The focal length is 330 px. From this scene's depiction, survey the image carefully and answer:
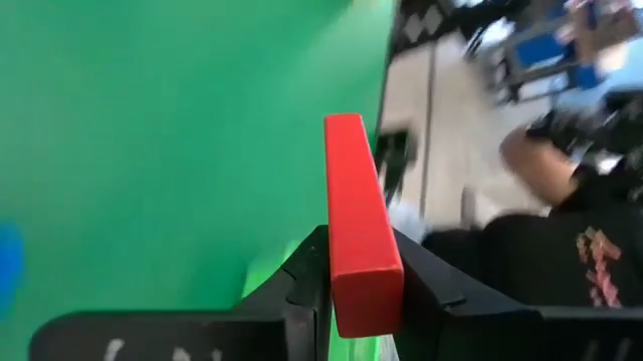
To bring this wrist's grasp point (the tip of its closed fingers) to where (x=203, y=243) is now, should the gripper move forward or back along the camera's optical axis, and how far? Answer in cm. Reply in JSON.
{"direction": "forward", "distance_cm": 11.4}

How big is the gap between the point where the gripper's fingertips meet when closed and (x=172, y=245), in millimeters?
147

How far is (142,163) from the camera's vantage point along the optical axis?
0.665 ft

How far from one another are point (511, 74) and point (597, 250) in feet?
12.32

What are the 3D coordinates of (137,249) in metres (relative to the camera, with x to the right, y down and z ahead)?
(-0.111, 0.039, 0.192)

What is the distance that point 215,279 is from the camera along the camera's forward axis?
225 mm

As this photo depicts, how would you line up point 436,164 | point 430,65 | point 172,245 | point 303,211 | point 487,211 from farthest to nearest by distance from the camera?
point 430,65 → point 436,164 → point 487,211 → point 303,211 → point 172,245

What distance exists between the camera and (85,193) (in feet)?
0.59

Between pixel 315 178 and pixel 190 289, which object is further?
pixel 315 178

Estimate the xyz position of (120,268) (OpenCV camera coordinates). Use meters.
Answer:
(-0.116, 0.048, 0.184)

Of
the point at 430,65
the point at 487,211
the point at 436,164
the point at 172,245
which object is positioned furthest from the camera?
the point at 430,65

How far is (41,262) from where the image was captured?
16.0 cm

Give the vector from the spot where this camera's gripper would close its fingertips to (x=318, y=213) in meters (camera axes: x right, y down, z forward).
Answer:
(-0.015, 0.009, 0.201)

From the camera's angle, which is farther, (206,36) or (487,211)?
(487,211)

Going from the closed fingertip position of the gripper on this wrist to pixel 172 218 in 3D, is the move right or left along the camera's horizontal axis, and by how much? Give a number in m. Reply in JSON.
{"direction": "left", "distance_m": 0.109}

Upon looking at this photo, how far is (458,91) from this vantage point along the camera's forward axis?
10.299 ft

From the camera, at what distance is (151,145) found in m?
0.21

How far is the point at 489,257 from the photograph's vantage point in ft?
2.19

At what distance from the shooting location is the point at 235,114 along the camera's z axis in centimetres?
25.9

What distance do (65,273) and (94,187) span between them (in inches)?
1.86

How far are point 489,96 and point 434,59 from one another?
4.452 feet

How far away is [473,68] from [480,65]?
0.26 meters

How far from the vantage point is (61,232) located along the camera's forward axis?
0.551 ft

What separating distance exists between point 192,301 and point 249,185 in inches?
3.69

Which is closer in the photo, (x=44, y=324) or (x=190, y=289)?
(x=44, y=324)

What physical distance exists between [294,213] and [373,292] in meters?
0.22

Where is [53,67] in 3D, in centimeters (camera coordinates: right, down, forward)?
(-14.9, -6.4, 17.7)
